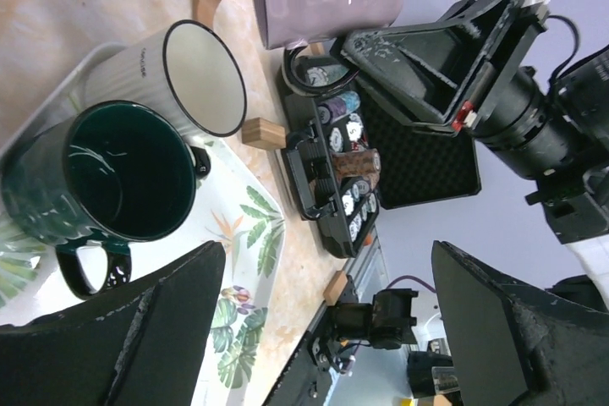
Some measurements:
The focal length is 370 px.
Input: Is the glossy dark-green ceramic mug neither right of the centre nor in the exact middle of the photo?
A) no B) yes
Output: B)
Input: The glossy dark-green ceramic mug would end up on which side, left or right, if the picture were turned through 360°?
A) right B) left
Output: B)
